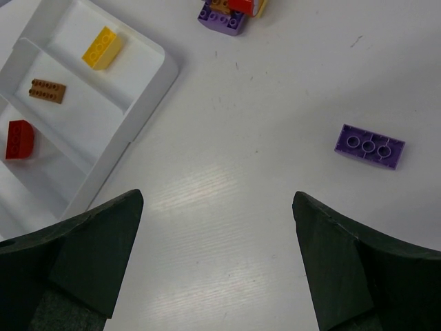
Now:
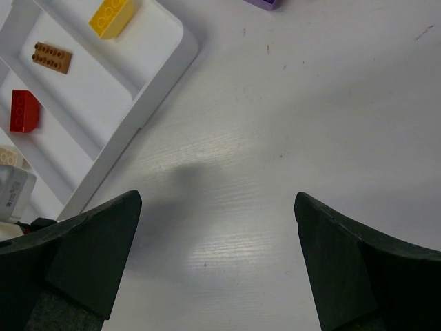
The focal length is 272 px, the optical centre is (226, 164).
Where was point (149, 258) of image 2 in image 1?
[143, 264]
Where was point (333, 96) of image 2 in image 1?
[294, 96]
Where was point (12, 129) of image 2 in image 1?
[8, 157]
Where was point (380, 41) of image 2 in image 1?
[324, 50]
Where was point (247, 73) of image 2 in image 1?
[220, 86]
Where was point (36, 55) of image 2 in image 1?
[33, 89]
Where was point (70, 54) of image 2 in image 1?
[64, 87]
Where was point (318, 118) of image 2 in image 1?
[283, 116]
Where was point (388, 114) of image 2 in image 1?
[339, 105]
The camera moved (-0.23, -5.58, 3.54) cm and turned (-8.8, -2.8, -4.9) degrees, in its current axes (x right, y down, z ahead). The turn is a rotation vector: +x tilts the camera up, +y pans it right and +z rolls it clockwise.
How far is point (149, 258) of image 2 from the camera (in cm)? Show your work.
In image 1: (143, 264)
Lens distortion: small
With the camera's turn undone = (143, 264) rotated by (8.8, 2.8, 4.9) degrees = (154, 211)
Parallax in y = 211 - 258 = -47 px
Pixels from centre = 211 - 164 = 47 px
Depth = (focal length · move down - pixels from centre · move ahead) / parallax = (272 · (-5.58) - 47 · 3.54) / (-47) = (-1517.76 - 166.38) / (-47) = -1684.14 / (-47) = 35.8 cm
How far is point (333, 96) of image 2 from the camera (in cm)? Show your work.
In image 1: (294, 96)
Lens distortion: small
With the camera's turn undone = (294, 96) rotated by (8.8, 2.8, 4.9) degrees = (320, 55)
Parallax in y = 55 - 96 = -41 px
Pixels from centre = 55 - 164 = -109 px
Depth = (focal length · move down - pixels from centre · move ahead) / parallax = (272 · (-5.58) - (-109) · 3.54) / (-41) = (-1517.76 - (-385.86)) / (-41) = -1131.9 / (-41) = 27.6 cm
